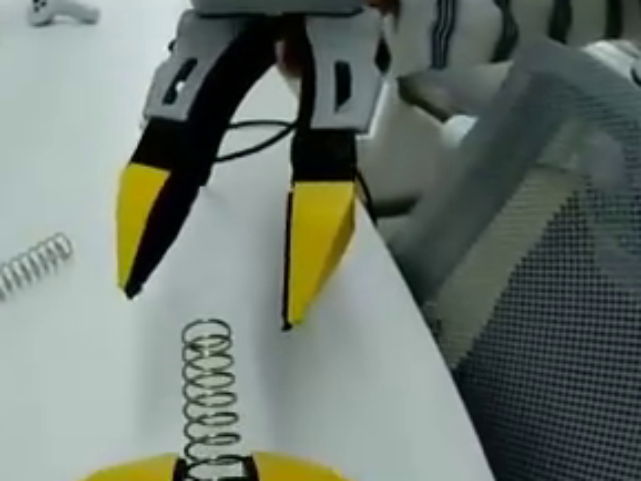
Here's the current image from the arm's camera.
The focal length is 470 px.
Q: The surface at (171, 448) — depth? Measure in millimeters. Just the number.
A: 172
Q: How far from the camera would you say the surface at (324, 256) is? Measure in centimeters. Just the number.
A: 14.9
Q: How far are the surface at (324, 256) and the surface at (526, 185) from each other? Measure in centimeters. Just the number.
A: 17.1
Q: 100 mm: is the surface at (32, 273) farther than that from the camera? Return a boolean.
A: true
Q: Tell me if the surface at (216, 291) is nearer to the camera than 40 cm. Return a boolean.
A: true
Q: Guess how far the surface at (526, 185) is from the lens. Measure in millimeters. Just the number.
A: 260
